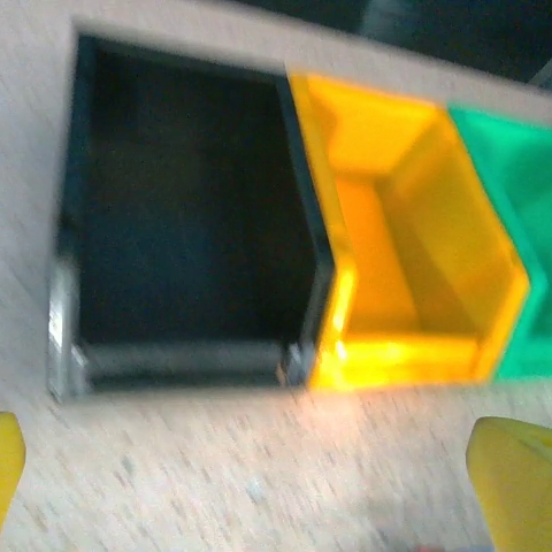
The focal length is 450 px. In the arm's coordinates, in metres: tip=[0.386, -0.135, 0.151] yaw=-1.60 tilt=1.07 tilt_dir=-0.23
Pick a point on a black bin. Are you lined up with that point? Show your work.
Black bin: pixel (192, 273)
Going straight down, the gripper lands at: (141, 501)
Error right in the picture ≈ 0.013 m
Error up in the picture ≈ 0.122 m
Picture right, in the arm's axes = (cos(yaw), sin(yaw)) = (cos(-1.60), sin(-1.60)) = (-0.029, -1.000)
Picture up, in the arm's axes = (-sin(yaw), cos(yaw)) = (1.000, -0.029)
Move = error right * picture right + error up * picture up = 0.013 * (-0.029, -1.000) + 0.122 * (1.000, -0.029) = (0.122, -0.017) m
Goal = tip + move = (0.386, -0.135) + (0.122, -0.017) = (0.508, -0.152) m
Distance to move = sqrt(0.122^2 + (-0.017)^2) = 0.123 m
Lined up (within 0.02 m)? 0.123 >= 0.02, so no
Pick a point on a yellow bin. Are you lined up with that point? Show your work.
Yellow bin: pixel (429, 290)
Going straight down, the gripper lands at: (141, 501)
Error right in the picture ≈ 0.171 m
Error up in the picture ≈ 0.132 m
Picture right, in the arm's axes = (cos(yaw), sin(yaw)) = (cos(-1.60), sin(-1.60)) = (-0.029, -1.000)
Picture up, in the arm's axes = (-sin(yaw), cos(yaw)) = (1.000, -0.029)
Move = error right * picture right + error up * picture up = 0.171 * (-0.029, -1.000) + 0.132 * (1.000, -0.029) = (0.127, -0.175) m
Goal = tip + move = (0.386, -0.135) + (0.127, -0.175) = (0.513, -0.310) m
Distance to move = sqrt(0.127^2 + (-0.175)^2) = 0.216 m
Lined up (within 0.02 m)? 0.216 >= 0.02, so no
